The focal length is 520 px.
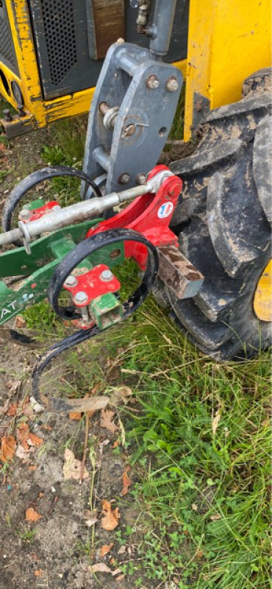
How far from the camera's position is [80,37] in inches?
93.0

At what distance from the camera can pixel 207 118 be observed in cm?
187

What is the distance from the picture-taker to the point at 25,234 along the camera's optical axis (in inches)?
61.4

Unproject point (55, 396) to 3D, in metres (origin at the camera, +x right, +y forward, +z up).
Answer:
(-0.38, 2.47, -0.48)

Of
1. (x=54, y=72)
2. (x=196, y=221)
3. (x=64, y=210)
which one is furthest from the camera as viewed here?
(x=54, y=72)

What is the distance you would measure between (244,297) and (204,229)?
1.07 feet

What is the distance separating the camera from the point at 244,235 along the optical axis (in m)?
1.76

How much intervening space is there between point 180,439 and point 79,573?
654mm

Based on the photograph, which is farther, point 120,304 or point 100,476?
point 100,476

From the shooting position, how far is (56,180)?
3447 millimetres

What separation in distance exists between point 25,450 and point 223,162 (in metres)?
1.51

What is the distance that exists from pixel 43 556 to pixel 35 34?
2.13 meters

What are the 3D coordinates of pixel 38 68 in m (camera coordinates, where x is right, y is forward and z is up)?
(-0.43, 2.30, 0.99)

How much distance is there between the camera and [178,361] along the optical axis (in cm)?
242

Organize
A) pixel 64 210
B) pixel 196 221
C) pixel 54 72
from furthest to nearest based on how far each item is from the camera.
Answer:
pixel 54 72 > pixel 196 221 > pixel 64 210

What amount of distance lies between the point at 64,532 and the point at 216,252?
1.27m

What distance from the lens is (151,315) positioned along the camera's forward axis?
8.36ft

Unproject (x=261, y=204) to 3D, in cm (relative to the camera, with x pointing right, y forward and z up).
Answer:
(41, 169, 29)

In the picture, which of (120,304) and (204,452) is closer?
(120,304)

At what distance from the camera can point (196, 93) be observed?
189 cm

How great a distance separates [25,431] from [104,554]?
0.66 meters

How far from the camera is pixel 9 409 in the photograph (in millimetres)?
2510

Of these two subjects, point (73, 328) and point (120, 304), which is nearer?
point (120, 304)
